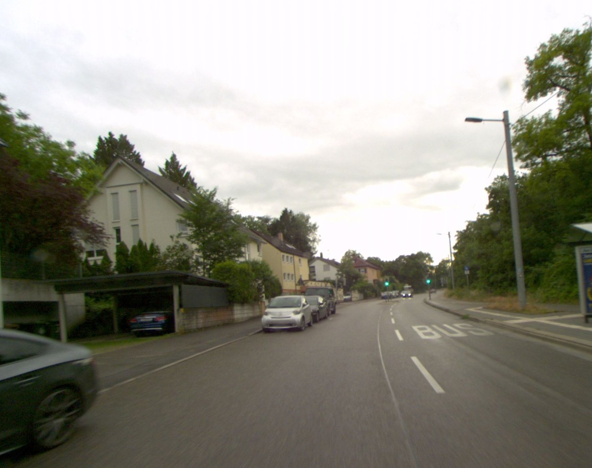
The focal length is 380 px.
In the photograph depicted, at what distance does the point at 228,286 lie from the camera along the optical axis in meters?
21.4

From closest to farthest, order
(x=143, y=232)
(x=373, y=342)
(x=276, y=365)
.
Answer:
(x=276, y=365), (x=373, y=342), (x=143, y=232)

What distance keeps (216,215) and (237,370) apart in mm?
17343

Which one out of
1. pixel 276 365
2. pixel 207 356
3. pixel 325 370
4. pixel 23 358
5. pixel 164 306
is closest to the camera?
pixel 23 358

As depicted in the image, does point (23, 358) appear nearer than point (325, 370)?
Yes

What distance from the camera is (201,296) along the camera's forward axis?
18.0m

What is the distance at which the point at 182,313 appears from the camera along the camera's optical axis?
15.8m

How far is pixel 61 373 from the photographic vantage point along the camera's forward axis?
14.7 ft

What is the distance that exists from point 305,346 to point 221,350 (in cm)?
257

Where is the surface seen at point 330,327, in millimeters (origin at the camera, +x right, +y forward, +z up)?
(1571, 17023, -4272)

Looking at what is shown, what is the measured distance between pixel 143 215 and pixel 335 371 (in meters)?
28.5

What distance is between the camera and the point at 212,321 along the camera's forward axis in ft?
60.2

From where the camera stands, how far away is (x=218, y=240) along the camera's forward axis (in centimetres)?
2539

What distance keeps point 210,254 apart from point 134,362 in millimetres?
16754

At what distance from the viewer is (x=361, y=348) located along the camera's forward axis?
1042 centimetres

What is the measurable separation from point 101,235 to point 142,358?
9777mm

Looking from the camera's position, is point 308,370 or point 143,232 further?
point 143,232

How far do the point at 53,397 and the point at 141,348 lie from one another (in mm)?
8884

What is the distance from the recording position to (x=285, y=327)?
15.1 meters

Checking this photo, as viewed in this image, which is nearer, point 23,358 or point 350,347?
point 23,358

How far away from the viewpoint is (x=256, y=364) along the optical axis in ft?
29.7

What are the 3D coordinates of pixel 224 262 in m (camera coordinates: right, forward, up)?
(-4.65, 25.67, -1.92)

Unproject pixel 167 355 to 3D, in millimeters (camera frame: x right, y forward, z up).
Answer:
(-3683, 11078, -3489)
